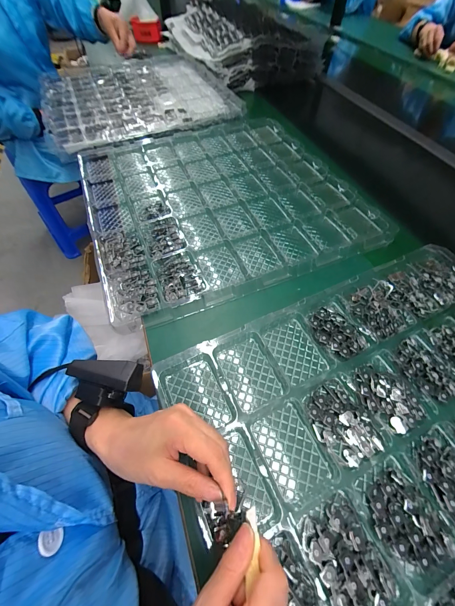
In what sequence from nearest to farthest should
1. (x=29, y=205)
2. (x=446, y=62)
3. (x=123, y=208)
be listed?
1. (x=123, y=208)
2. (x=446, y=62)
3. (x=29, y=205)

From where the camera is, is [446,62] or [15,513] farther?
[446,62]

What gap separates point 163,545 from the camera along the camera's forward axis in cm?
32.5

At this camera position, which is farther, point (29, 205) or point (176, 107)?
point (29, 205)

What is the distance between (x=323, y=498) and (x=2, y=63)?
4.273 ft

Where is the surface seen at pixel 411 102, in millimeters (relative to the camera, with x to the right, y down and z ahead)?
(972, -1063, 1310)

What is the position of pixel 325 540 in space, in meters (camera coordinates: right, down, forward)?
(0.091, 0.223, 0.232)

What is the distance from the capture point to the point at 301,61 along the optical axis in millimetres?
809

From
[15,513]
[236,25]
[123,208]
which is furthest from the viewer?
[236,25]

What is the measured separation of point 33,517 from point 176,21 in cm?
130.6

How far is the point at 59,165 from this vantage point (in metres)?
0.944

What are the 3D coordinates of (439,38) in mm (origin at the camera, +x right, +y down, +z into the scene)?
(831, -1039, 972)

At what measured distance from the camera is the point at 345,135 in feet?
4.649

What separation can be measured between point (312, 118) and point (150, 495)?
1686 mm

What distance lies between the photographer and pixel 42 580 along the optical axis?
163mm

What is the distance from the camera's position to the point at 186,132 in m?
0.633

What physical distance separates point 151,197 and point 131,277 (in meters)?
0.217

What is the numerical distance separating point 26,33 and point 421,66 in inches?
54.24

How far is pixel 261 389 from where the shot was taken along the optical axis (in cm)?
31.1

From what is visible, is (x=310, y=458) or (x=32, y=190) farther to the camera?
(x=32, y=190)

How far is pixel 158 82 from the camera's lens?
76.3 centimetres

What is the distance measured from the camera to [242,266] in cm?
41.9
